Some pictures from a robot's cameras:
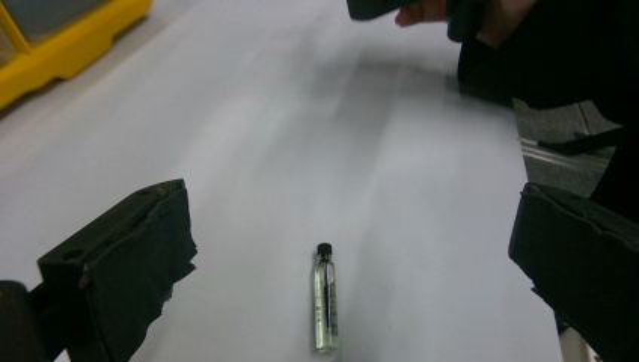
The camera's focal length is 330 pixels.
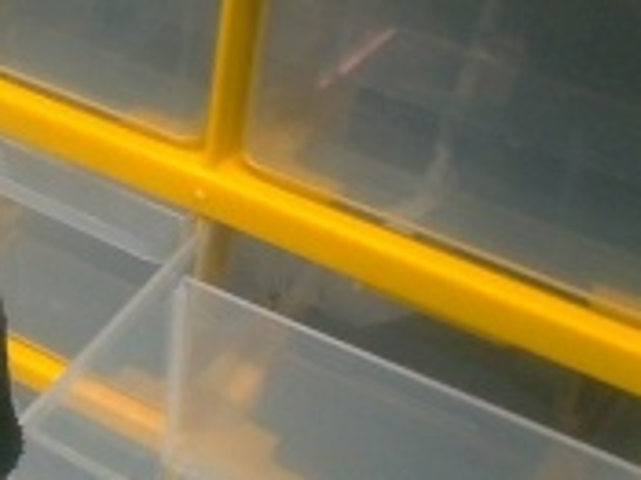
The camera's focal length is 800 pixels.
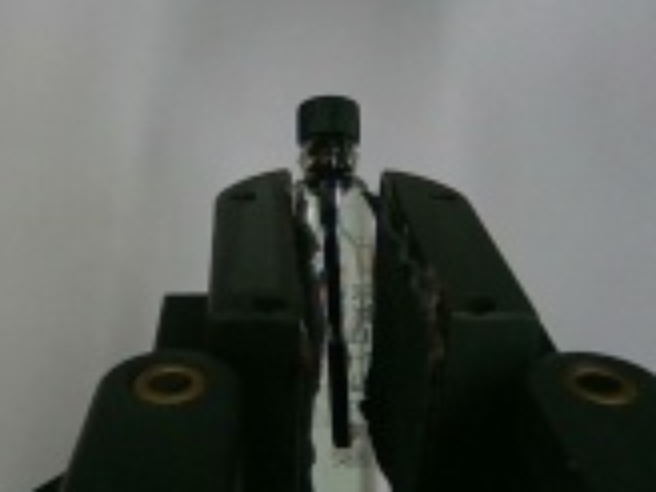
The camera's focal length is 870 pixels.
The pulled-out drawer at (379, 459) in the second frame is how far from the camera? 7.7 in
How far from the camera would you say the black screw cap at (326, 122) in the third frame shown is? 3.6 in
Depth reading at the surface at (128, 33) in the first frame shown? 12.1 in
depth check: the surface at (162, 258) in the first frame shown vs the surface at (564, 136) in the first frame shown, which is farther The surface at (564, 136) in the first frame shown
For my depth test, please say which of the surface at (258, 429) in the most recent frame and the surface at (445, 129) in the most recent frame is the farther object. The surface at (445, 129) in the most recent frame
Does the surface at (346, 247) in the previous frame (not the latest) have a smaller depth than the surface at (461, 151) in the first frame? Yes
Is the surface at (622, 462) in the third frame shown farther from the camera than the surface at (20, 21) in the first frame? No
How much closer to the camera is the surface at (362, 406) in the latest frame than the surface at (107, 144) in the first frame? 4.9 in
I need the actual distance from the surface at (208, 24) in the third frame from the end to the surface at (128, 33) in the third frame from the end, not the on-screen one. 2.9 in
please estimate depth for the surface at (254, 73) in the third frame 9.0 in
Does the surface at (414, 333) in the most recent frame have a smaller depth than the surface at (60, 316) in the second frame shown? Yes
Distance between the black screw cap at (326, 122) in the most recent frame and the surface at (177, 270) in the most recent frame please 5.1 in
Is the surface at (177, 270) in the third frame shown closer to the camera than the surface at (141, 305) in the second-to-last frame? No
